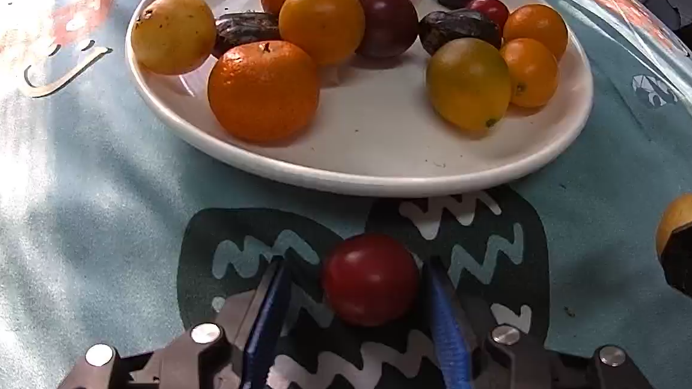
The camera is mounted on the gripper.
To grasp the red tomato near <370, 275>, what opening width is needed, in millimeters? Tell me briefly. Edge to edge, the red tomato near <370, 275> spans 29 mm.
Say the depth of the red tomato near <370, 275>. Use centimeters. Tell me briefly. In this image, the depth of the red tomato near <370, 275> is roughly 10.7 cm.
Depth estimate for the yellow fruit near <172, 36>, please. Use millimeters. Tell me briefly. The yellow fruit near <172, 36> sits 130 mm from the camera.
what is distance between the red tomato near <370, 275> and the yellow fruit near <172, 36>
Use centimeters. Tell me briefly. distance from the red tomato near <370, 275> to the yellow fruit near <172, 36> is roughly 11.8 cm
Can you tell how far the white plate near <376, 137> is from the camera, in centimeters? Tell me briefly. From the viewpoint of this photo, the white plate near <376, 137> is 15.9 cm away.
